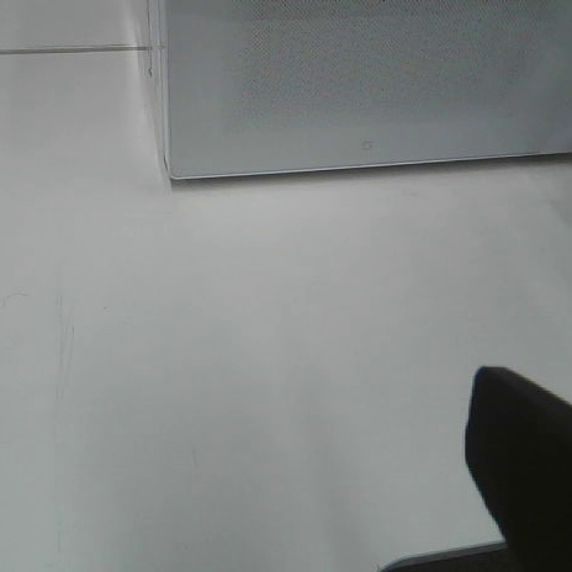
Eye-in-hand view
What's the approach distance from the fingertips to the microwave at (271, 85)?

Roughly 37.8 centimeters

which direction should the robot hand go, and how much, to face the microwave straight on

Right by 3.7 centimeters, up by 3.8 centimeters

